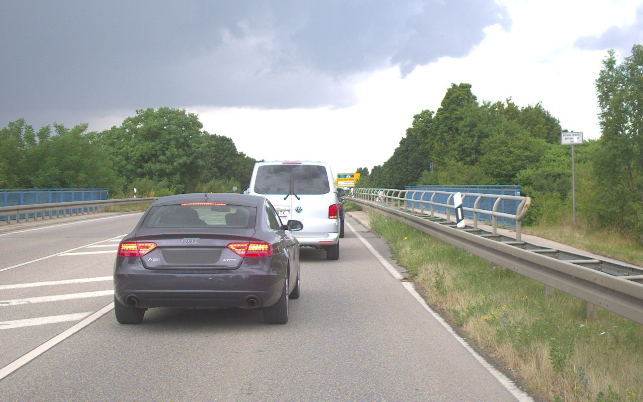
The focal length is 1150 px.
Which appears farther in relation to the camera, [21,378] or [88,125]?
[88,125]

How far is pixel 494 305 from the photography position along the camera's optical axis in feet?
38.7

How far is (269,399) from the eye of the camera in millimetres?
7937

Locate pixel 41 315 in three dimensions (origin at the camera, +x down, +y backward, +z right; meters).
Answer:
(1.34, -13.13, -3.18)

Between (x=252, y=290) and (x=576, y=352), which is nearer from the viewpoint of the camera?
(x=576, y=352)

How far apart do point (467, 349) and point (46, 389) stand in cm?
387

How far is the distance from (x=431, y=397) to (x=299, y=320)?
4551mm

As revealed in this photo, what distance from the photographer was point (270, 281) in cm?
1136

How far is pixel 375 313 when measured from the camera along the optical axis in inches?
526

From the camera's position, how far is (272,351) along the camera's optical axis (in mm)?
10316

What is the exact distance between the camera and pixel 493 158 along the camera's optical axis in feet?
211

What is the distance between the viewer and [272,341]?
35.9ft

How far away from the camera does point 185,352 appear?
1026 centimetres

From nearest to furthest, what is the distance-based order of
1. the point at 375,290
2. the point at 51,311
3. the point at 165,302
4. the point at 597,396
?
1. the point at 597,396
2. the point at 165,302
3. the point at 51,311
4. the point at 375,290

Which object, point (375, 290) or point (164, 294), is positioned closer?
point (164, 294)

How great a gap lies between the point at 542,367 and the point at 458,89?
63.0m

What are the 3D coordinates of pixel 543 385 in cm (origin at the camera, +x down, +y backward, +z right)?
(133, -819, 160)

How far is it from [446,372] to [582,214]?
83.8 ft

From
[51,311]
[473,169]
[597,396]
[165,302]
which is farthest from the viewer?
[473,169]

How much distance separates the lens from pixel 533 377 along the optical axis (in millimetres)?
8505

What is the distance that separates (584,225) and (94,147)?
38.5m

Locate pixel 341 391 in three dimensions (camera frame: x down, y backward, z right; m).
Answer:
(1.39, -8.27, 0.16)

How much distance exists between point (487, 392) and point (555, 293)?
491 cm
